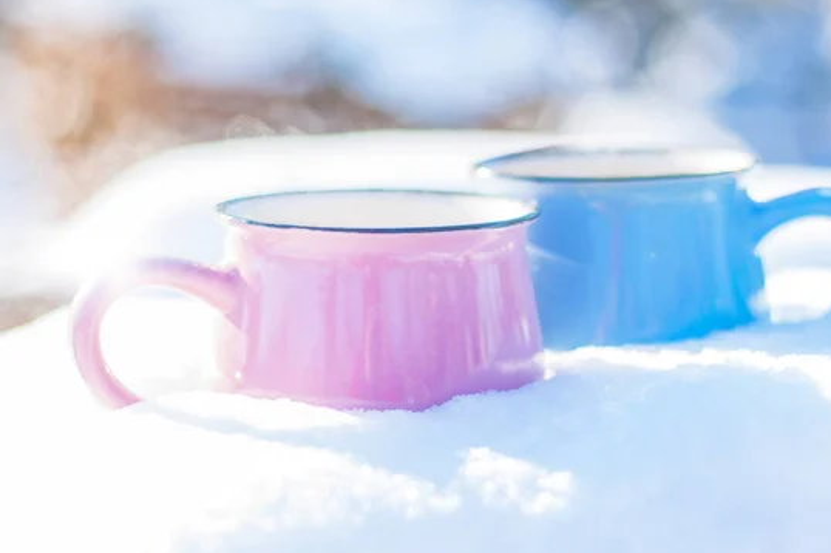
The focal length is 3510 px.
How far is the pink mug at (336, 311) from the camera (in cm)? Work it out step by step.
Edge pixels: (76, 299), (535, 299)
Physical span: about 12.2 cm
Span in the image = 535 - 76 = 459 px
Distance from the camera = focal length * physical span / span in the image = 3510 * 12.2 / 459 = 93.3 cm
